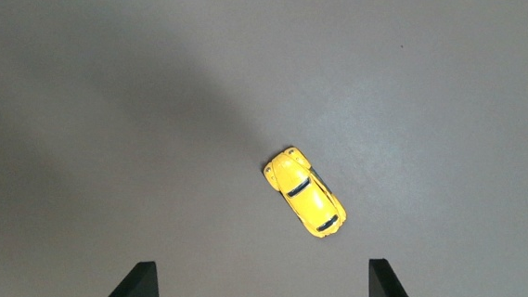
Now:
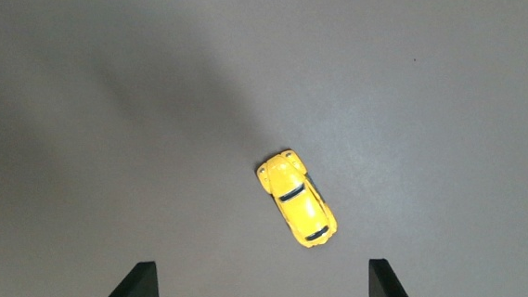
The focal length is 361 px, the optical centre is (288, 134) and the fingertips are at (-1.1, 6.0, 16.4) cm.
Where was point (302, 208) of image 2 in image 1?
[310, 200]
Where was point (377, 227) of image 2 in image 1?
[385, 211]
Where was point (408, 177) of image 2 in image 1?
[410, 159]
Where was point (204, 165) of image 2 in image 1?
[211, 169]
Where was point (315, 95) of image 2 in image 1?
[311, 91]
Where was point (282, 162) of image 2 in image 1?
[286, 160]
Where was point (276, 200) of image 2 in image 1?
[284, 196]
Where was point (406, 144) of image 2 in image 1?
[404, 128]
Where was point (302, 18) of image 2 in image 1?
[289, 19]
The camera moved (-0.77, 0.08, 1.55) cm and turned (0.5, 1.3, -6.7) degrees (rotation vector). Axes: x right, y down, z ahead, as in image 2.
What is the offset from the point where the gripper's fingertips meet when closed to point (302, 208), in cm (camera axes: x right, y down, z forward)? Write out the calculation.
Match in image 1: (310, 200)
Lens distortion: small
Corrected for the turn = (310, 200) rotated by (-0.5, -1.3, 6.7) degrees = (294, 205)
Disparity in x = 294 - 302 = -8 px, too small to triangulate
Estimated depth ≈ 34.8 cm
Right of the camera = (x - centre x) * depth / focal length = (302 - 288) * 34.8 / 361 = 1.3 cm
Down from the camera = (y - centre y) * depth / focal length = (208 - 134) * 34.8 / 361 = 7.1 cm
Offset = (right, down, depth) - fingertips = (1.3, 7.1, 34.8) - (-1.1, 6.0, 16.4) = (2.4, 1.1, 18.4) cm
Is that point where the fingertips would close? no
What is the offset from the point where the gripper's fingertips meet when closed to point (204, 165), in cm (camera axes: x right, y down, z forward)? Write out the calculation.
Match in image 1: (211, 169)
Lens distortion: small
Corrected for the turn = (211, 169) rotated by (-0.5, -1.3, 6.7) degrees = (199, 163)
Disparity in x = 199 - 204 = -5 px, too small to triangulate
Estimated depth ≈ 37.2 cm
Right of the camera = (x - centre x) * depth / focal length = (204 - 288) * 37.2 / 361 = -8.7 cm
Down from the camera = (y - centre y) * depth / focal length = (165 - 134) * 37.2 / 361 = 3.2 cm
Offset = (right, down, depth) - fingertips = (-8.7, 3.2, 37.2) - (-1.1, 6.0, 16.4) = (-7.6, -2.8, 20.8) cm
Is that point where the fingertips would close? no
